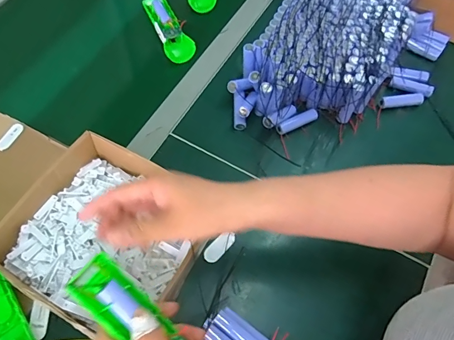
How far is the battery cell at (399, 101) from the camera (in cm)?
57.3
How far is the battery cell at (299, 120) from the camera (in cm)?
55.1
